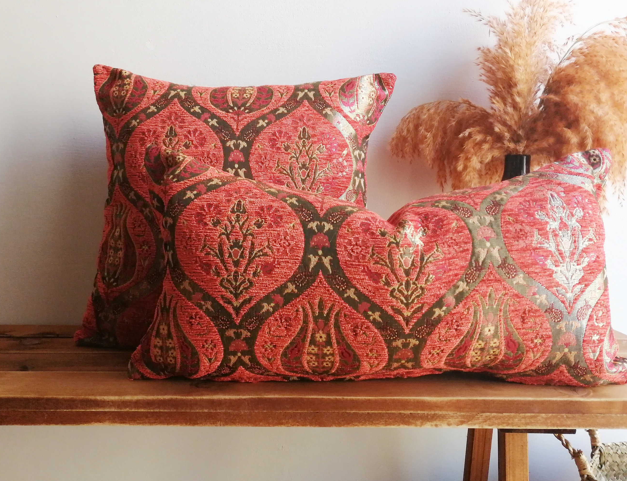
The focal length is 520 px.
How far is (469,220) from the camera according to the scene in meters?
0.72

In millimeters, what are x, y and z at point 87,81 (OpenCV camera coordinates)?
(-495, -350, 1144)

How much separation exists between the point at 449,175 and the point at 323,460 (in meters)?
0.73

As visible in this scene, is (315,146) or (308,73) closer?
(315,146)

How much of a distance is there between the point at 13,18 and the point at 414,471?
1.37 m

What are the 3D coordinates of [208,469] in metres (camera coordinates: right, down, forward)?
(-0.24, 0.53, 1.22)

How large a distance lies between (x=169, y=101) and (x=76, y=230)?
1.50 ft

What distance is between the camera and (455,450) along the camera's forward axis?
126 cm

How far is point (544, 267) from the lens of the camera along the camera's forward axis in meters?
0.70

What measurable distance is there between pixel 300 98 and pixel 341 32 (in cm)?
34

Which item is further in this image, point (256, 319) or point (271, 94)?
point (271, 94)

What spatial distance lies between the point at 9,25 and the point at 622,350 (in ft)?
4.73

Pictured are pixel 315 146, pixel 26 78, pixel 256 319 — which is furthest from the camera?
pixel 26 78

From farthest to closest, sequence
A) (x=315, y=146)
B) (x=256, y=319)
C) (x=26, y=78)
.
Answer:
(x=26, y=78), (x=315, y=146), (x=256, y=319)

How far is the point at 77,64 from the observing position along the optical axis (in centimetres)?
114

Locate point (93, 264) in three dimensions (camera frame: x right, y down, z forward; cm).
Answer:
(-50, 6, 119)

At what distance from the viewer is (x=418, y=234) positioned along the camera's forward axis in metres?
0.71

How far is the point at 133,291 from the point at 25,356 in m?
0.23

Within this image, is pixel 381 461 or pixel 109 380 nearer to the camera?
pixel 109 380

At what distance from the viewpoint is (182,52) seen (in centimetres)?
115

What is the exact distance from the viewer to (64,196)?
1.17 meters

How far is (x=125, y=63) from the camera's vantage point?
114 cm

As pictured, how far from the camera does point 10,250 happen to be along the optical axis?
1172mm
